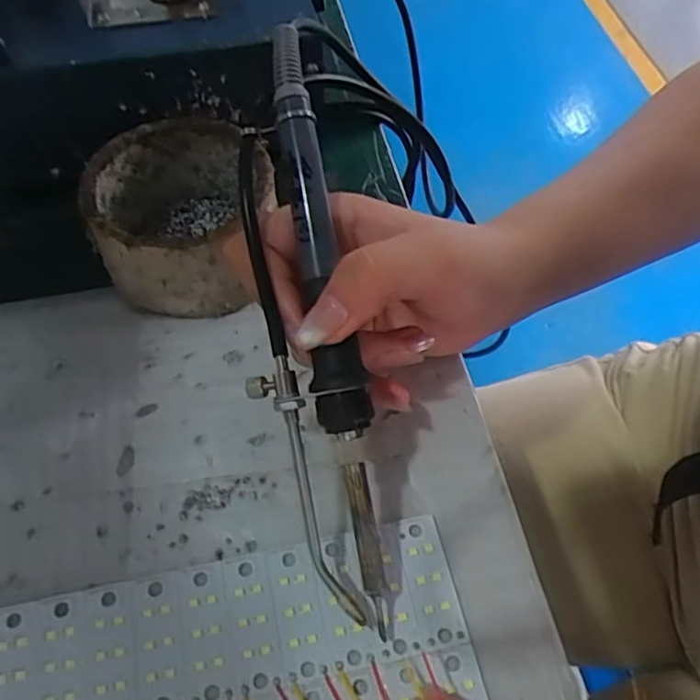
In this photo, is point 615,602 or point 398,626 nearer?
point 398,626

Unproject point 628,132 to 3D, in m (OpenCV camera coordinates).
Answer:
(0.141, -0.110, 0.320)

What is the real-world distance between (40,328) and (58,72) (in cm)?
11.5

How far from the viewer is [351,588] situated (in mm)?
228

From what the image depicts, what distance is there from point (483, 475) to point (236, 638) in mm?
111

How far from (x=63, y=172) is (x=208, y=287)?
0.119 metres

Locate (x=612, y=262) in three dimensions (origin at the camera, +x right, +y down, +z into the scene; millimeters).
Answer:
(124, -42, 300)

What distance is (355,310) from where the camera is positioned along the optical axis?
0.668ft

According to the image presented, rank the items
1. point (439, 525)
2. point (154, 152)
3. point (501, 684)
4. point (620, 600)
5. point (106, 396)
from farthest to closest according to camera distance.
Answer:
point (620, 600), point (154, 152), point (106, 396), point (439, 525), point (501, 684)

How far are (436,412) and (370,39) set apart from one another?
27.7 centimetres

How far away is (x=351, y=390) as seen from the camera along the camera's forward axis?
212mm

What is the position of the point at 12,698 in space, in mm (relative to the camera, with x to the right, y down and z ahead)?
(-110, 113, 206)

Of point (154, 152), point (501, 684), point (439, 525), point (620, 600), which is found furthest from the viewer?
point (620, 600)

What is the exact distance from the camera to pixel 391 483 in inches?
9.87

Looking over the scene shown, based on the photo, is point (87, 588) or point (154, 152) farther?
point (154, 152)

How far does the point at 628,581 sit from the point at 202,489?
272mm

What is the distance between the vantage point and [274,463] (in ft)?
0.834

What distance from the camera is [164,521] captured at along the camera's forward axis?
0.240 meters

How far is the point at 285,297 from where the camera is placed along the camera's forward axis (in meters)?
0.221

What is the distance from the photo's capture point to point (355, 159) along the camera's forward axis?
35.2 centimetres

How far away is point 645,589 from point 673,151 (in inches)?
9.82

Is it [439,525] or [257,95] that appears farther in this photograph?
[257,95]

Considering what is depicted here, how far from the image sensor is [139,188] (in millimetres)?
309
